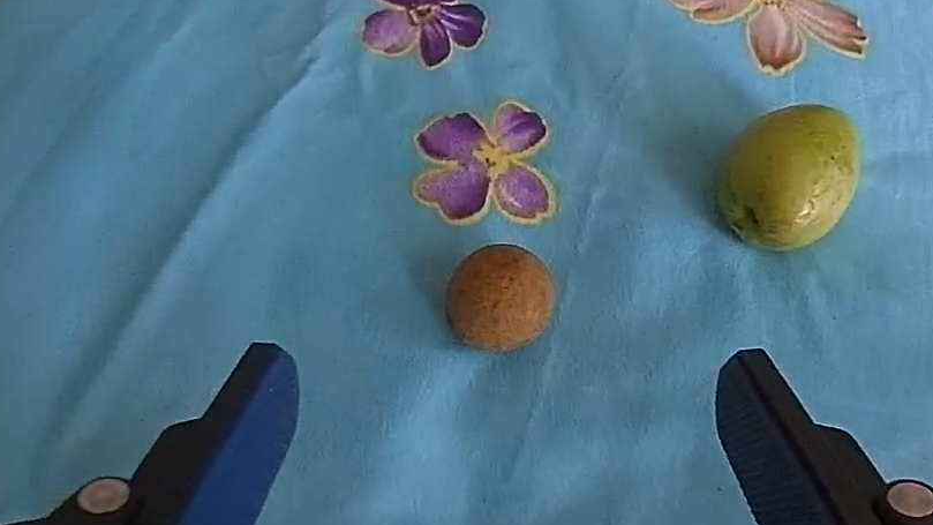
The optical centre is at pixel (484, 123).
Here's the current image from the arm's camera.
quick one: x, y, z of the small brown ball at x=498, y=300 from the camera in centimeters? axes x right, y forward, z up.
(-0.1, 16.2, -3.1)

